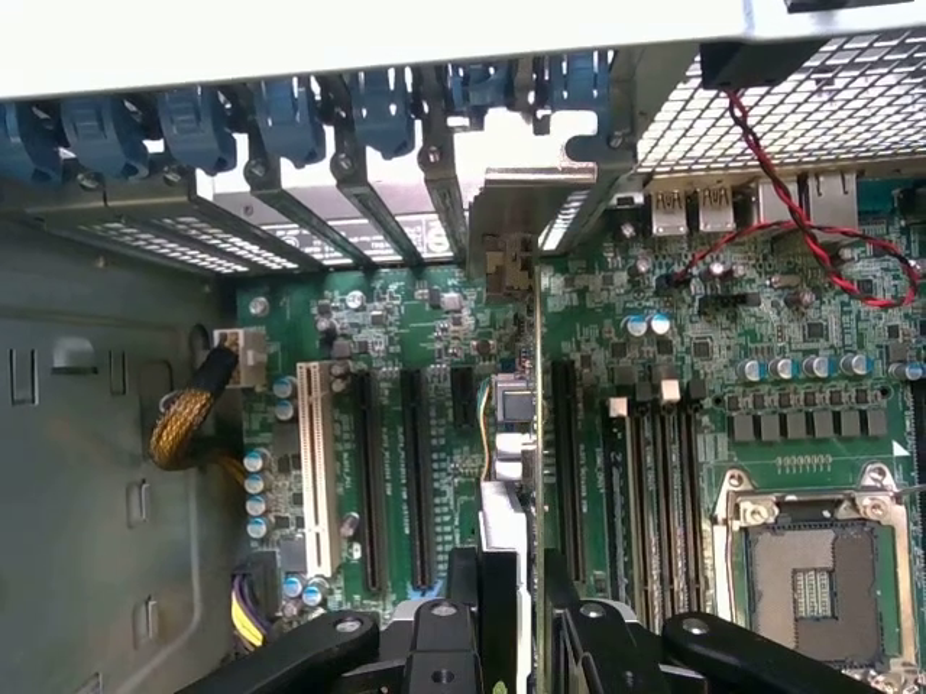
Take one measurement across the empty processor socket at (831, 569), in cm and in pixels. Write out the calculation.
Actual size ≈ 7.6 cm
Edges: (715, 574), (909, 566)
Size in the image = √((909 - 715)² + (574 - 566)²) = 194 px
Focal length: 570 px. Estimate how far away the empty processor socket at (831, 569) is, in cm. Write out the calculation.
Distance = focal length · actual size / size in the image = 570 · 7.6 / 194 = 22.3 cm
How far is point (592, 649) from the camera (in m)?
0.086
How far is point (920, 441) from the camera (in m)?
0.224
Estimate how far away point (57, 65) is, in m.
0.090
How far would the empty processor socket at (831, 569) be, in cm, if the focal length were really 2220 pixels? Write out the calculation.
Distance = focal length · actual size / size in the image = 2220 · 7.6 / 194 = 87.0 cm
